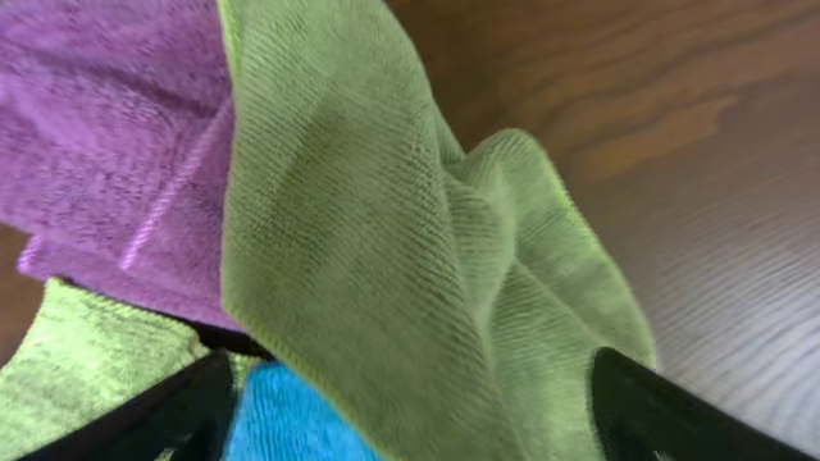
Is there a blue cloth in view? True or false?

True

